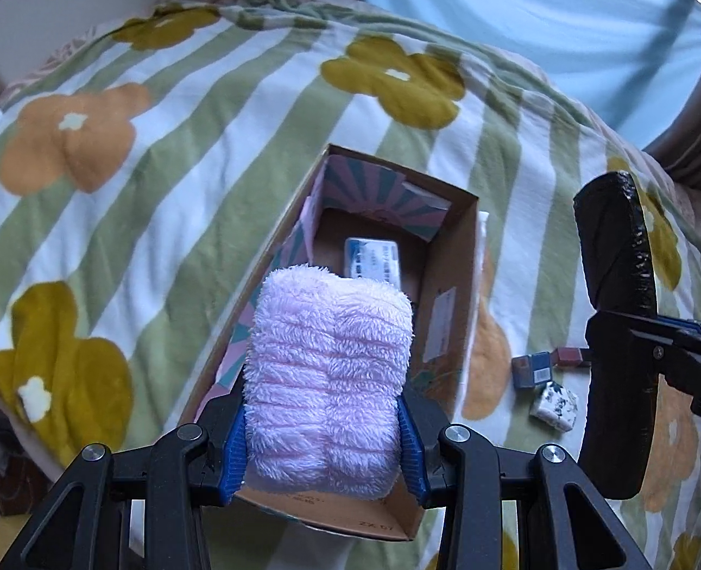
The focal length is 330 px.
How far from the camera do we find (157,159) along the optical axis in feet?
1.326

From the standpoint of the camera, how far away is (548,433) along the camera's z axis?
0.338m

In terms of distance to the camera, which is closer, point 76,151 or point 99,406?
point 99,406

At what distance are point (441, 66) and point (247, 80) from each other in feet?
1.243

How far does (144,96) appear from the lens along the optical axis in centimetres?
41.9

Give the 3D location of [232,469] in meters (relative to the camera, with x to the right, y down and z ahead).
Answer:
(-0.029, 0.047, 0.072)

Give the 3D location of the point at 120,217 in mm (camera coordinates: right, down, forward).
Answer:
(-310, -95, 372)

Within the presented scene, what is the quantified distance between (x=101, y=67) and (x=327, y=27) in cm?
49.1

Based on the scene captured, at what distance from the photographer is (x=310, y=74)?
0.502 m

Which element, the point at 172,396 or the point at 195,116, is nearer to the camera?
the point at 172,396

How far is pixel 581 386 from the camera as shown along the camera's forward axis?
14.56 inches

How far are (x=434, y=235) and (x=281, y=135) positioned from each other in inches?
10.42

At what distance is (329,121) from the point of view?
466mm

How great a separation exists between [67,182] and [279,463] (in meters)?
0.508

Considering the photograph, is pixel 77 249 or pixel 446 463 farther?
pixel 77 249

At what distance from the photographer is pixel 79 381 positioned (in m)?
0.276

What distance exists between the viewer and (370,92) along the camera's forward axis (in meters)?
0.489

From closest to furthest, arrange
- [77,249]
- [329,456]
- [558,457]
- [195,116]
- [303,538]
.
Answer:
1. [558,457]
2. [329,456]
3. [303,538]
4. [77,249]
5. [195,116]

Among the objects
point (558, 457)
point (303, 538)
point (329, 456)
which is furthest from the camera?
point (303, 538)

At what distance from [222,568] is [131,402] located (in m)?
0.202

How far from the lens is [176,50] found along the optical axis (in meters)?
0.500

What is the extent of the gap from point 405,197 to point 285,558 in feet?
1.315

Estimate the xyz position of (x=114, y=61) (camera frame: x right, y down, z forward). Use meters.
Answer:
(-0.481, -0.479, 0.453)
